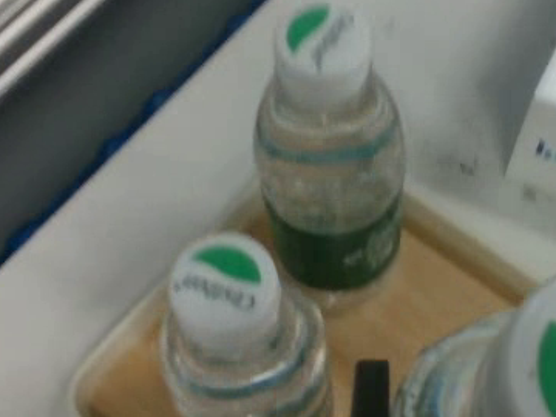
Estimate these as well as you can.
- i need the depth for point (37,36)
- 59.3 cm
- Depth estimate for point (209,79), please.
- 52.4 cm
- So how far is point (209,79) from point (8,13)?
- 13.3 cm
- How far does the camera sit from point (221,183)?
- 49.1 cm
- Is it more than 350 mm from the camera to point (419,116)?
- Yes
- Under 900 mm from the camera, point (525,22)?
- Yes
